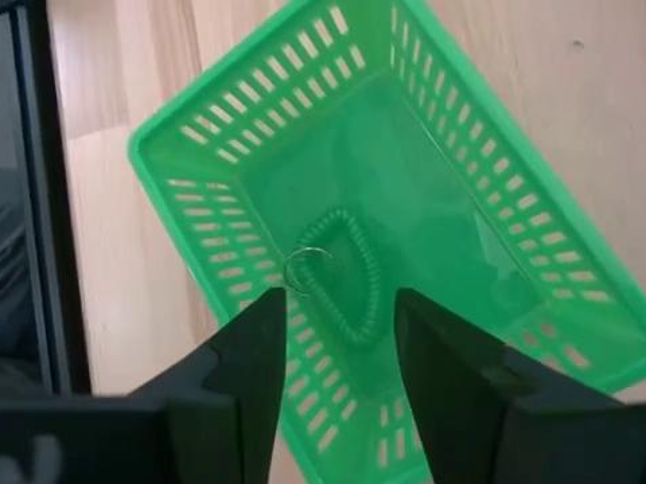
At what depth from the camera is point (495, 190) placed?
151 mm

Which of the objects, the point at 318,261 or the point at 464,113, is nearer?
the point at 464,113

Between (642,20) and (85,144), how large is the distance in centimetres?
25.1

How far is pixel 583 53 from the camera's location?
0.166m

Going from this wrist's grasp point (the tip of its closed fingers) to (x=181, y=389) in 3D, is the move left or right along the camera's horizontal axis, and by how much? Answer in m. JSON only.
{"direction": "left", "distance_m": 0.024}

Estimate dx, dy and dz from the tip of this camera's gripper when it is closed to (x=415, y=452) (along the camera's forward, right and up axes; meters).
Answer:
(0.040, 0.026, -0.054)

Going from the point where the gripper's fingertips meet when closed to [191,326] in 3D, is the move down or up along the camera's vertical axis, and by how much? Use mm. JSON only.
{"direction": "down", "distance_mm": 23}

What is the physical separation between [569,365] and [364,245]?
8.3 centimetres

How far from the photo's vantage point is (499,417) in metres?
0.062

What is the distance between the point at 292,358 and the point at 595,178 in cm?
13.1

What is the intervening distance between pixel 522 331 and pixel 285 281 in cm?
9.5

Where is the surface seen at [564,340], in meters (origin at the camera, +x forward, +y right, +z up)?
(0.148, 0.080, -0.033)

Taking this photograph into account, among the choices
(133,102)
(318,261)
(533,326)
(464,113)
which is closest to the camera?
(464,113)

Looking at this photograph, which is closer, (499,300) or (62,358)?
(499,300)

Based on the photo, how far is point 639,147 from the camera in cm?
16.1

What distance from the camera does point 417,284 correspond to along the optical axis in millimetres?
178

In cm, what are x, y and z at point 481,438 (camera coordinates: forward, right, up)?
(6.7, 2.4, -3.0)

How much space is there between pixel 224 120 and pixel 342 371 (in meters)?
0.112

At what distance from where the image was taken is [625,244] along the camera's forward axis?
16.2cm

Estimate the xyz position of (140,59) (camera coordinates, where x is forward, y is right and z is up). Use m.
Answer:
(0.216, -0.093, 0.093)

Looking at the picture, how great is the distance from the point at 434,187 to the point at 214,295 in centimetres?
9.6

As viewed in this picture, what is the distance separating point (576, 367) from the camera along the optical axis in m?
0.130

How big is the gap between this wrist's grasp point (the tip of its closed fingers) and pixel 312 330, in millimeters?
77

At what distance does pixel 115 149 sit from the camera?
219 mm

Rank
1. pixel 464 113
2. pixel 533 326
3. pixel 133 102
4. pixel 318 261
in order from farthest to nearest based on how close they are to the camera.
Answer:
1. pixel 133 102
2. pixel 318 261
3. pixel 533 326
4. pixel 464 113

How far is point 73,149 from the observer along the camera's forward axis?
22.6 centimetres

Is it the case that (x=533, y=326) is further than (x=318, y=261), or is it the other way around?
(x=318, y=261)
